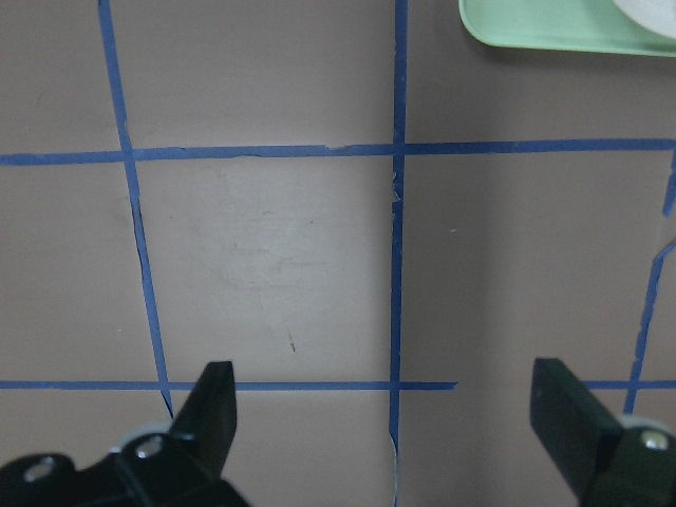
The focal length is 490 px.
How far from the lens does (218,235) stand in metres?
0.46

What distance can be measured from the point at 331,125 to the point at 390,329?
0.20 meters

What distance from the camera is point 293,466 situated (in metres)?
0.54

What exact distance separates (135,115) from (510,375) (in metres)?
0.43

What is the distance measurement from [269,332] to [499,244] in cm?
23.5

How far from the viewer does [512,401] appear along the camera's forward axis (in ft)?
1.66

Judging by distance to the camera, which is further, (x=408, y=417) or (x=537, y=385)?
(x=408, y=417)

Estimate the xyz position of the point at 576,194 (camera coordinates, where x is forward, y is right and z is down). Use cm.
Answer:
(43.5, 20.2, -5.0)

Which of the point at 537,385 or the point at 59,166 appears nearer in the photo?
the point at 537,385

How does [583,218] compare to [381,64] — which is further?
[583,218]

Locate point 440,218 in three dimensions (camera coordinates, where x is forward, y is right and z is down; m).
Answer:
(0.446, 0.085, -0.031)

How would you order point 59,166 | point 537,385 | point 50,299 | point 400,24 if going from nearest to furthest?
point 537,385
point 400,24
point 59,166
point 50,299

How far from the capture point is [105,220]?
0.46m

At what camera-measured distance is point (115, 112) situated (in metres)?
0.42

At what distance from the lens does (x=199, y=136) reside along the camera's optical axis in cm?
42.9

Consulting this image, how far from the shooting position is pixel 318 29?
0.40 meters

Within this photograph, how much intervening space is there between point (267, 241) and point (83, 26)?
232mm

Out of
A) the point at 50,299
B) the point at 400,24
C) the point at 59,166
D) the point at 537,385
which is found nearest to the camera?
the point at 537,385

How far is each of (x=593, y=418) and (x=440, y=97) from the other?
0.35 meters

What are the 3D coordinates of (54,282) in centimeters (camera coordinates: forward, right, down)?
(47.9, -28.4, 3.0)

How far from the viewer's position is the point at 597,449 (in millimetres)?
107

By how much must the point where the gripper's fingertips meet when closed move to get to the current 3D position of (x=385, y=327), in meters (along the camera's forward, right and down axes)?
(0.324, 0.026, 0.036)

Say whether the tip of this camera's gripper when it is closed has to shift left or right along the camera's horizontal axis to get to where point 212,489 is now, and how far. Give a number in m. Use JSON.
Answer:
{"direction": "left", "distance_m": 0.033}

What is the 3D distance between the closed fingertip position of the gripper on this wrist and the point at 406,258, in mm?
305

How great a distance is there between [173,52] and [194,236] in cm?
15.9

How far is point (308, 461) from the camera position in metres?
0.54

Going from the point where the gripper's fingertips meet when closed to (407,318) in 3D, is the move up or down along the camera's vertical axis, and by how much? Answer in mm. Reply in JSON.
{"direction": "down", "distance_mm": 26}
